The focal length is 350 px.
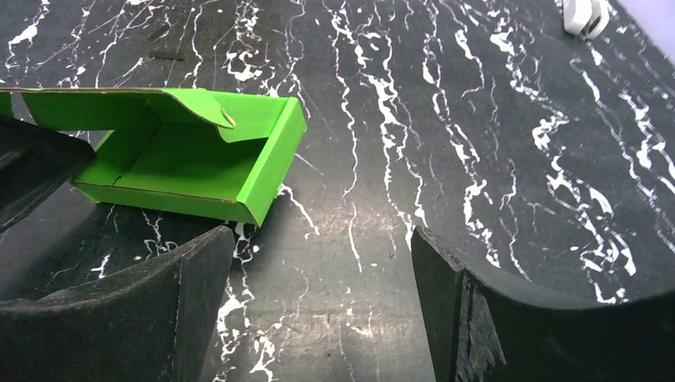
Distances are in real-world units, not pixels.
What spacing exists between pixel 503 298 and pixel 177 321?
85 mm

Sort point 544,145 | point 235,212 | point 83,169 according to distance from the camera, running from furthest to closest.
point 544,145
point 83,169
point 235,212

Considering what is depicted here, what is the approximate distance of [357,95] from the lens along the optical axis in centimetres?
32.1

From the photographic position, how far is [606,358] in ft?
0.158

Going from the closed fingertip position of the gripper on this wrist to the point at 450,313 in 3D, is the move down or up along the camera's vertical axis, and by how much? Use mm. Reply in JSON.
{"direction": "down", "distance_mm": 17}

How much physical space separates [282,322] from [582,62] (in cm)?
45.2

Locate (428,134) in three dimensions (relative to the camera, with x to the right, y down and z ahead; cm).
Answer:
(8.1, -5.4, 30.8)

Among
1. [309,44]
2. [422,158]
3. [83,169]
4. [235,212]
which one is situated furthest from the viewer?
[309,44]

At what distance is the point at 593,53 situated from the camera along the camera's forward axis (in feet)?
1.395

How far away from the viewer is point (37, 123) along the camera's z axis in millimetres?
196

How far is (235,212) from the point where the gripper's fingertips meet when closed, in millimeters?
61

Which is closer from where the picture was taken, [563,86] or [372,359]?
[372,359]

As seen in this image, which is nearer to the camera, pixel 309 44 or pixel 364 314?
pixel 364 314

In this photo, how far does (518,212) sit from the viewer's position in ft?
0.906

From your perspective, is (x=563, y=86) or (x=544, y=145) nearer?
(x=544, y=145)

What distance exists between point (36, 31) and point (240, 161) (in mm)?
251

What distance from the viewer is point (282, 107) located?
215 millimetres

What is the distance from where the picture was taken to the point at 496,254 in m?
0.253

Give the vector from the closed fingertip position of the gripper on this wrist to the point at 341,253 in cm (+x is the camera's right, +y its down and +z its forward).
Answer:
(1.0, 2.2, 8.6)

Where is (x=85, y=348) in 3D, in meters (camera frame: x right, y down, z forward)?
(-0.046, 0.028, 0.062)

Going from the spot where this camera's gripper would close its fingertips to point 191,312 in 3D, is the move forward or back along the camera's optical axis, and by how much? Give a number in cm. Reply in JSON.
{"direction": "back", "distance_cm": 4.3}

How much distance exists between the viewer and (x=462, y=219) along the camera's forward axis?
265mm

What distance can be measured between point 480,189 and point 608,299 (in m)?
0.118

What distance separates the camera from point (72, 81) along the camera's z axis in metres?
0.280

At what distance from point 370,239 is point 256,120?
11.1cm

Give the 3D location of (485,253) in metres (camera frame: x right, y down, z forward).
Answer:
(0.108, 0.043, 0.252)

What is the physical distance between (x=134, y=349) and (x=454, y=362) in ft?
0.273
